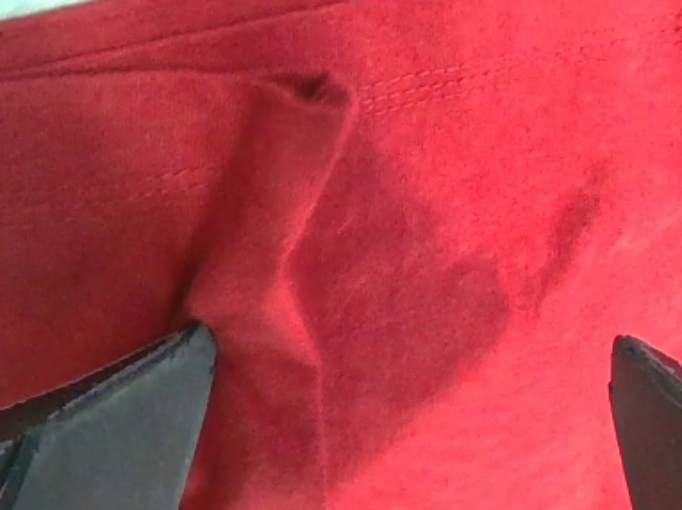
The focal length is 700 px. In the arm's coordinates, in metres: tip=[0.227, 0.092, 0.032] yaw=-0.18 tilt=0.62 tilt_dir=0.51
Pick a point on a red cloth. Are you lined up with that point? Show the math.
Red cloth: at (673, 113)
Where the gripper would land if it went straight down: (370, 304)
Error right in the image ≈ 0.083 m
Error up in the image ≈ 0.036 m
Image right, in the arm's axes = (cos(yaw), sin(yaw)) = (cos(-0.18), sin(-0.18)) = (0.984, -0.179)
Image up, in the arm's axes = (-sin(yaw), cos(yaw)) = (0.179, 0.984)
Move = error right × image right + error up × image up = 0.083 × (0.984, -0.179) + 0.036 × (0.179, 0.984) = (0.088, 0.021) m
Goal = tip + move = (0.227, 0.092) + (0.088, 0.021) = (0.315, 0.113) m
Length of the move = √(0.088² + 0.021²) = 0.090 m
Lined up (within 0.02 m)? 0.090 ≥ 0.02, so no
